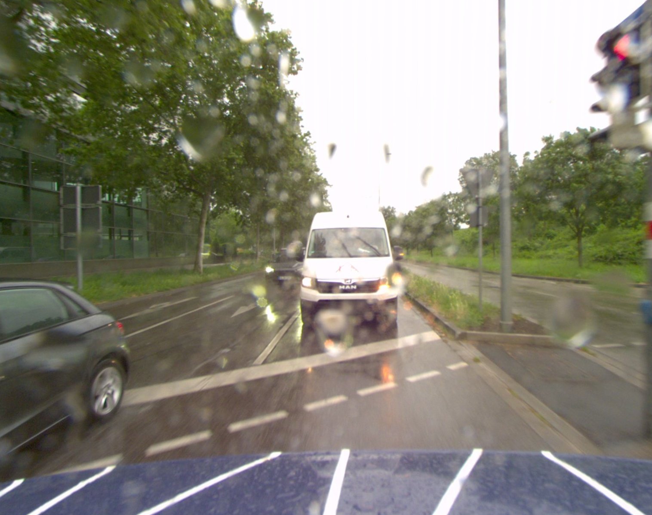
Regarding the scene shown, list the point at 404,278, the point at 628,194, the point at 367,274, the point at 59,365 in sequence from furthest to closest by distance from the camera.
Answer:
the point at 628,194 > the point at 404,278 > the point at 367,274 > the point at 59,365

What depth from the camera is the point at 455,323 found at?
7497 mm

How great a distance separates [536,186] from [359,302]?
2054 centimetres

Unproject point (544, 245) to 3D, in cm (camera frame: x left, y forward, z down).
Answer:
(-2179, 3758, -119)

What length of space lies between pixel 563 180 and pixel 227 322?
2039 centimetres

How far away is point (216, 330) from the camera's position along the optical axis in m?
8.61

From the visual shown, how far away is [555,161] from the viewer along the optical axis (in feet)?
74.1

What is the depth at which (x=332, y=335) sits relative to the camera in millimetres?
7481

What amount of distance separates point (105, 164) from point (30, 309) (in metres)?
17.7

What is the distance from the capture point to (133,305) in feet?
44.4

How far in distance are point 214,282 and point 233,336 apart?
14149 mm

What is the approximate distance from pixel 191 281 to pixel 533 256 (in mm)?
29947

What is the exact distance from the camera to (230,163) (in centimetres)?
2015

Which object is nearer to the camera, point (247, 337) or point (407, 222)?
point (247, 337)

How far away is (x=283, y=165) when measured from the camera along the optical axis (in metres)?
23.8

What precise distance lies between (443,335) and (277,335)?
126 inches

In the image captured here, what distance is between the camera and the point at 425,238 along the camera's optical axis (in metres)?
69.7

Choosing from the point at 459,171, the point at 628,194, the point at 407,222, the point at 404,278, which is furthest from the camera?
the point at 407,222

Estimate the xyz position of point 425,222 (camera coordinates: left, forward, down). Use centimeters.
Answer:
(-1698, 6514, -584)

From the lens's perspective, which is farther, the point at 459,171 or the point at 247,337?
the point at 459,171

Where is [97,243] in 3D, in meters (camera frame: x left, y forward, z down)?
(7.99, 14.29, -0.51)

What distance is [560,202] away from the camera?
23212 millimetres

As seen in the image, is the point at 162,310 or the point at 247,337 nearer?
the point at 247,337
